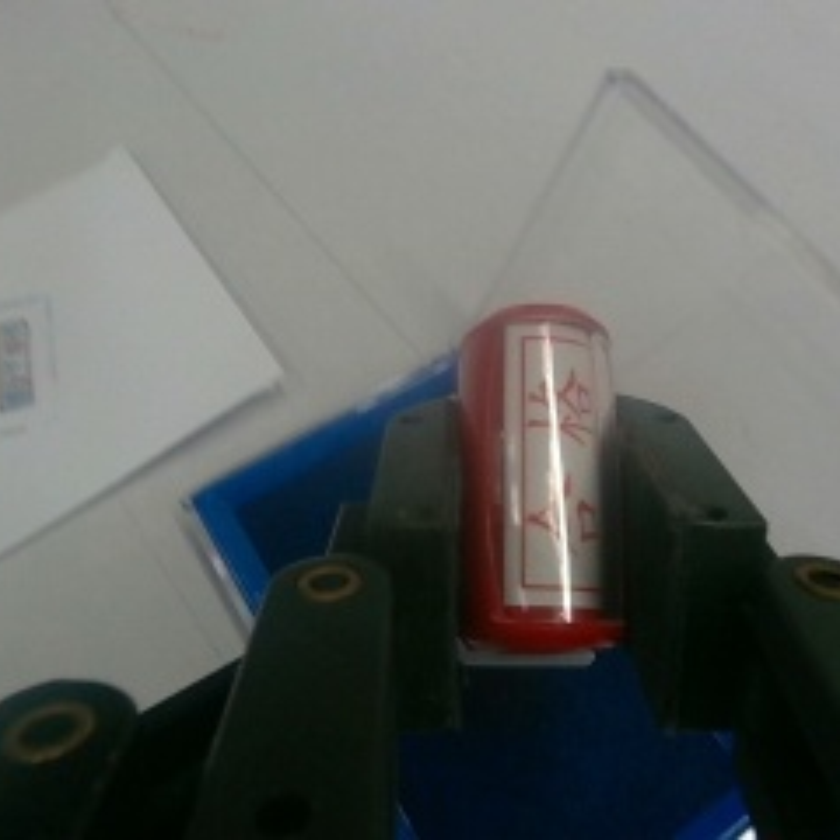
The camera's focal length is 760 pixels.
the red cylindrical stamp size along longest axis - 4 cm
